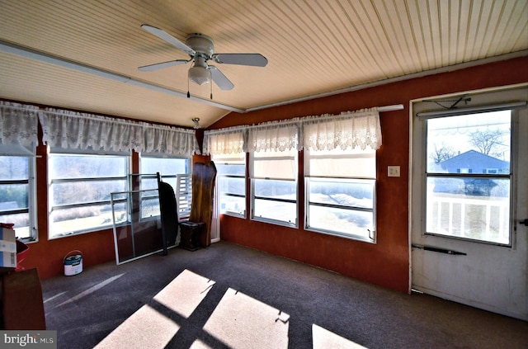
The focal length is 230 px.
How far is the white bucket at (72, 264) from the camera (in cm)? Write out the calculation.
Edge pixels: (73, 250), (73, 275)
Real size ≈ 35.3 cm
Size in the image = 275 − 250 = 25 px
Depth = focal length × real size ÷ size in the image = 230 × 35.3 ÷ 25 = 324.8 cm
